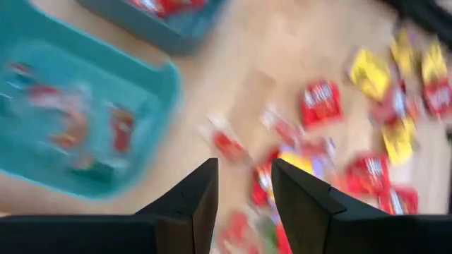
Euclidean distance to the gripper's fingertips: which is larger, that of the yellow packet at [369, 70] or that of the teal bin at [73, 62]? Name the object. the yellow packet
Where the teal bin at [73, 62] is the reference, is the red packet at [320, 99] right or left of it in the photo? right
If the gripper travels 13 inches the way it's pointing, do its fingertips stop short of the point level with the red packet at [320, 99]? no
